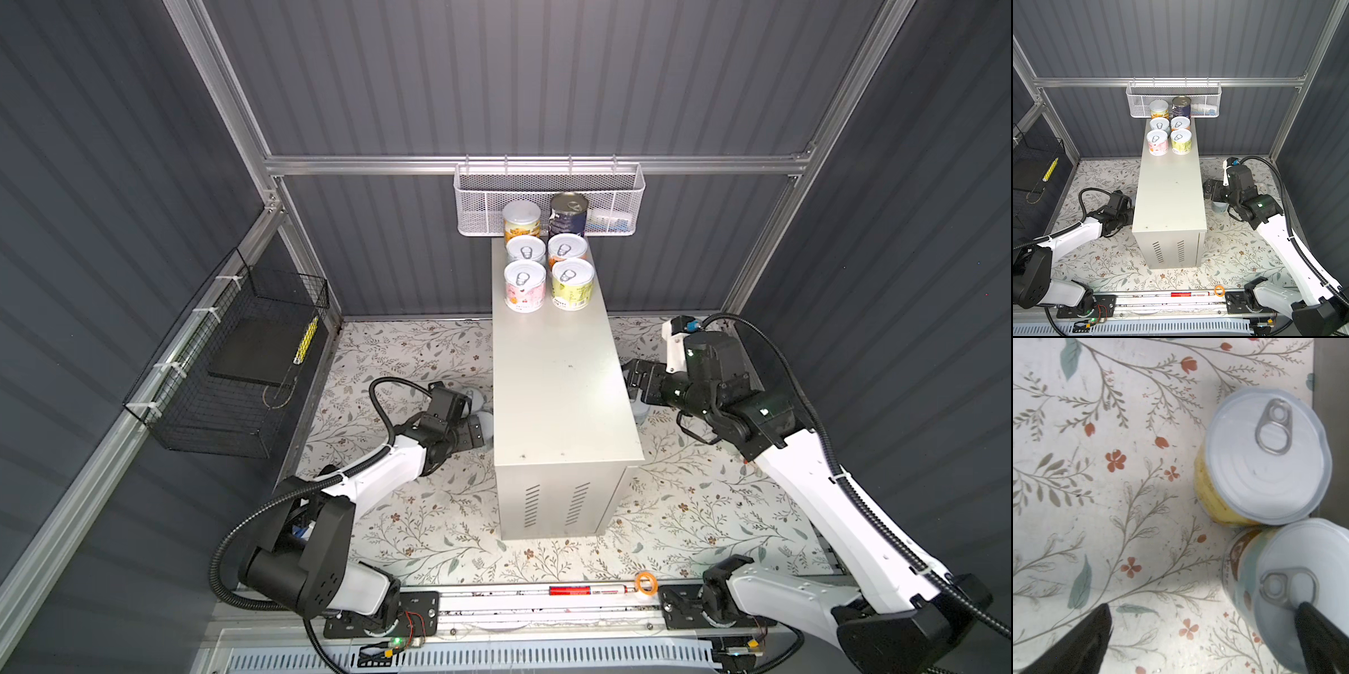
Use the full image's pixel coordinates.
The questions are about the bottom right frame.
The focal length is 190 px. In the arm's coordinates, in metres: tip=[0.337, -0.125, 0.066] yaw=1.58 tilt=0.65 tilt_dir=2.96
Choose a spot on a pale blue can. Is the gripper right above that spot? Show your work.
Pale blue can: at (1312, 585)
Where the gripper would land: (1190, 588)
Error right in the picture ≈ 0.059 m
Error up in the picture ≈ 0.012 m
Picture right, in the arm's axes = (cos(yaw), sin(yaw)) = (cos(1.58), sin(1.58)) = (-0.009, 1.000)
Picture up, in the arm's axes = (-sin(yaw), cos(yaw)) = (-1.000, -0.009)
Move = error right × picture right + error up × picture up = 0.059 × (-0.009, 1.000) + 0.012 × (-1.000, -0.009) = (-0.013, 0.059) m
Goal = tip + move = (0.337, -0.125) + (-0.013, 0.059) = (0.324, -0.066) m
Distance to move = √((-0.013)² + 0.059²) = 0.060 m
Lined up (within 0.02 m)? 0.060 ≥ 0.02, so no
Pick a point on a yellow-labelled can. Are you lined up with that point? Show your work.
Yellow-labelled can: at (1268, 454)
Where the gripper would land: (1190, 588)
Error right in the picture ≈ 0.038 m
Error up in the picture ≈ 0.079 m
Picture right, in the arm's axes = (cos(yaw), sin(yaw)) = (cos(1.58), sin(1.58)) = (-0.009, 1.000)
Picture up, in the arm's axes = (-sin(yaw), cos(yaw)) = (-1.000, -0.009)
Move = error right × picture right + error up × picture up = 0.038 × (-0.009, 1.000) + 0.079 × (-1.000, -0.009) = (-0.079, 0.037) m
Goal = tip + move = (0.337, -0.125) + (-0.079, 0.037) = (0.258, -0.088) m
Distance to move = √((-0.079)² + 0.037²) = 0.087 m
Lined up (within 0.02 m)? 0.087 ≥ 0.02, so no
